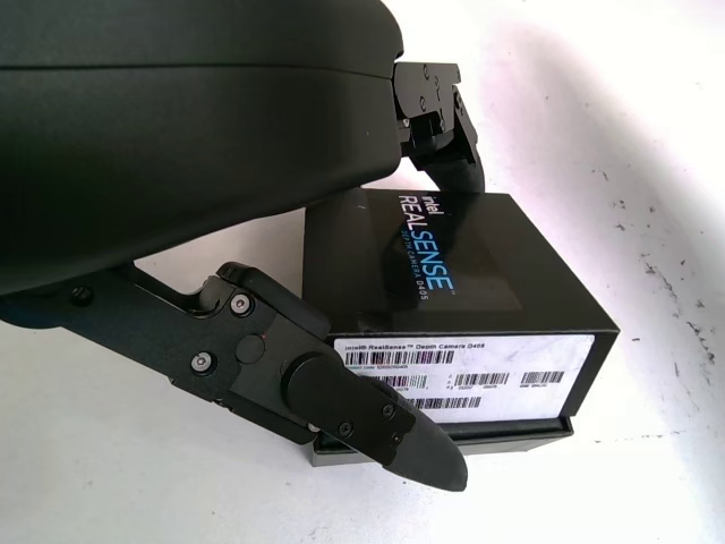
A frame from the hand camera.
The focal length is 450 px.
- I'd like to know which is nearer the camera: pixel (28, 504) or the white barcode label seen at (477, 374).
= white barcode label seen at (477, 374)
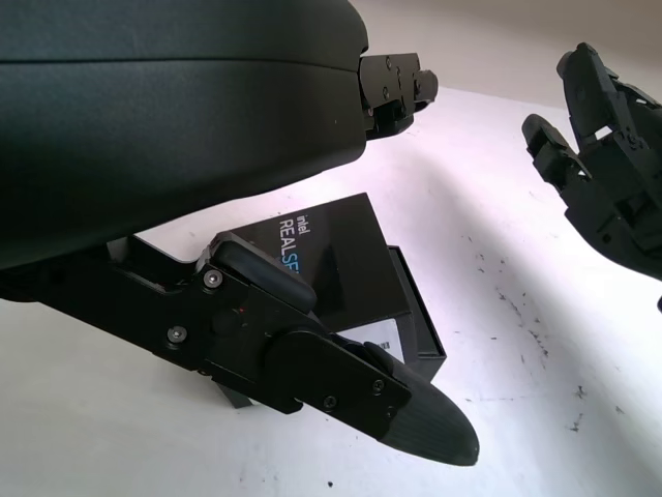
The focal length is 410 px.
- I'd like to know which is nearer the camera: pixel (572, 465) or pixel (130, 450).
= pixel (130, 450)
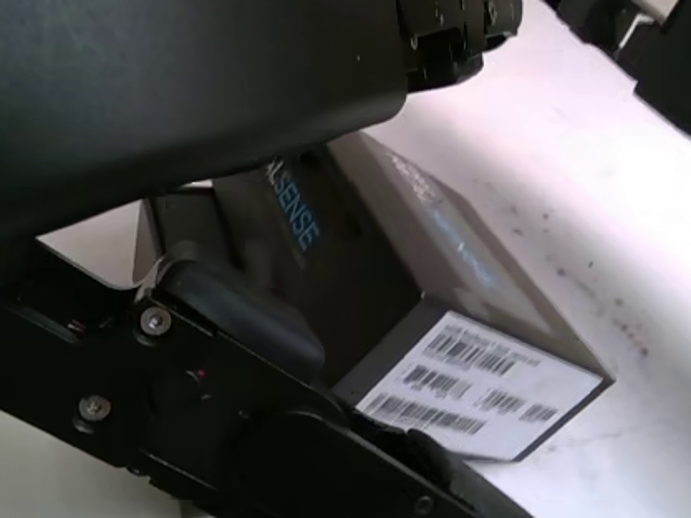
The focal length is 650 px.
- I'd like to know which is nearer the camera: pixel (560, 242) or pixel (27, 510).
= pixel (27, 510)
